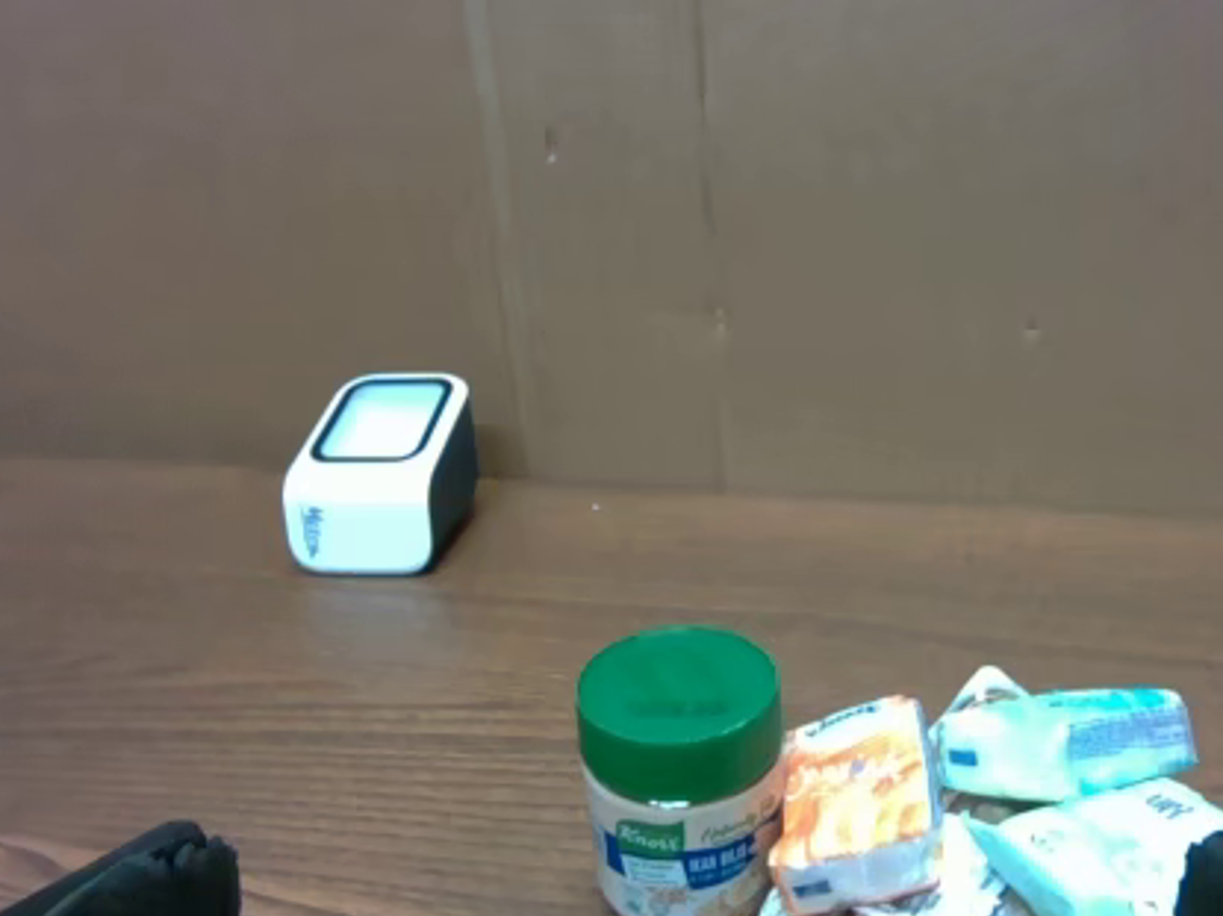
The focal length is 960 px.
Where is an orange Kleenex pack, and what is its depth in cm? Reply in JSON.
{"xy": [861, 826], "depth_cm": 28.8}
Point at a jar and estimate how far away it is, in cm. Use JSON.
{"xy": [679, 690], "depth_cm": 29.9}
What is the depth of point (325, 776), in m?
0.399
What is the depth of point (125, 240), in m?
0.705
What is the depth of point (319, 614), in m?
0.524
